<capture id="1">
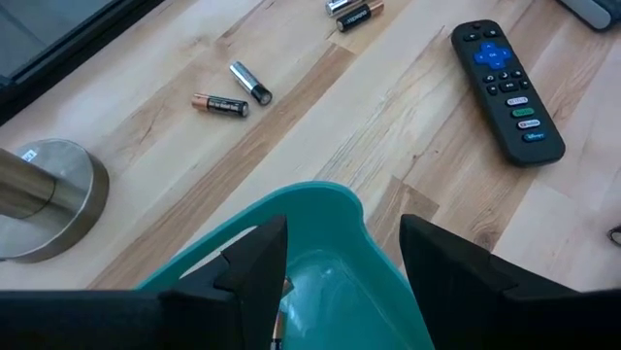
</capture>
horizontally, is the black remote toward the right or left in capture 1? right
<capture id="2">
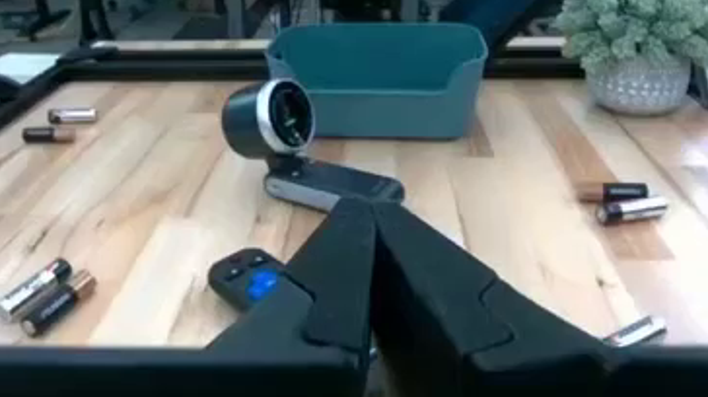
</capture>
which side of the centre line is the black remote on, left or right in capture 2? left
